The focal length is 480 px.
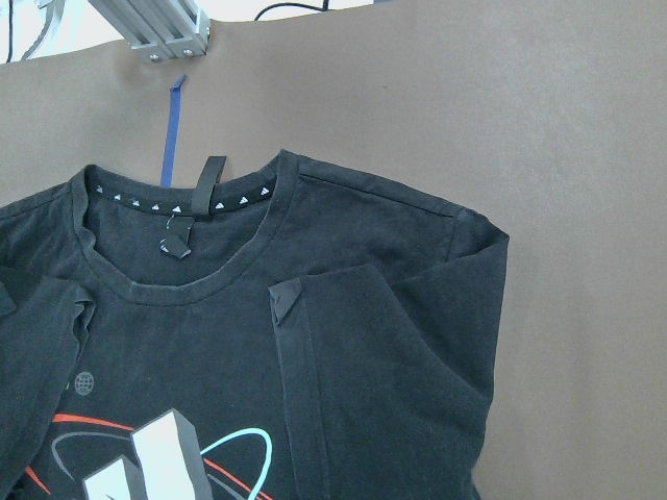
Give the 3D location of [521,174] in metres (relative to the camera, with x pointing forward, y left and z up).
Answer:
(0.339, -0.131, 0.052)

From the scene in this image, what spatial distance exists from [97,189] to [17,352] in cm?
15.0

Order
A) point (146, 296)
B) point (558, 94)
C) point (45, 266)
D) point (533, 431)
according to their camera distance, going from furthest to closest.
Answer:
point (45, 266) → point (146, 296) → point (558, 94) → point (533, 431)

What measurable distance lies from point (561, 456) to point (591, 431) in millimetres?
24

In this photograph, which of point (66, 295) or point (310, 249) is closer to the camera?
point (310, 249)

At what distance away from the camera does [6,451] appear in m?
0.367

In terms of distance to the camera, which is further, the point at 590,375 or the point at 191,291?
the point at 191,291

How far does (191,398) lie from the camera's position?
1.155 feet

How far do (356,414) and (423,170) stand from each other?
7.04 inches

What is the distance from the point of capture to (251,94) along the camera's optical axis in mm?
410

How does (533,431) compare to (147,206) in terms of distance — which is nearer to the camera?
(533,431)

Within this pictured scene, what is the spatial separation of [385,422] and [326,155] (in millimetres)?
202

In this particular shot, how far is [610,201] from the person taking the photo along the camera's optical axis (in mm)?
321

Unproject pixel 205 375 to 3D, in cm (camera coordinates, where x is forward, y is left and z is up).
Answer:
(35.4, 9.5, -9.3)

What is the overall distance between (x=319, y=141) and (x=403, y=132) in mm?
67

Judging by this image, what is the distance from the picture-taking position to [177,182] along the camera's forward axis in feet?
1.330

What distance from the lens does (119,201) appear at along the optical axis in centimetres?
41.1

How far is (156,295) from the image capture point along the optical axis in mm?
376

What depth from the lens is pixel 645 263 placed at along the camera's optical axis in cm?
30.6

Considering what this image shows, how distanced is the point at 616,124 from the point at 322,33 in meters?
0.239

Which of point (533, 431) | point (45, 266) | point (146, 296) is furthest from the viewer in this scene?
point (45, 266)

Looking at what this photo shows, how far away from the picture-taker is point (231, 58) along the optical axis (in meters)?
0.422

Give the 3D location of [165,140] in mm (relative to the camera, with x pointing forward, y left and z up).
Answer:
(419, 147, 94)
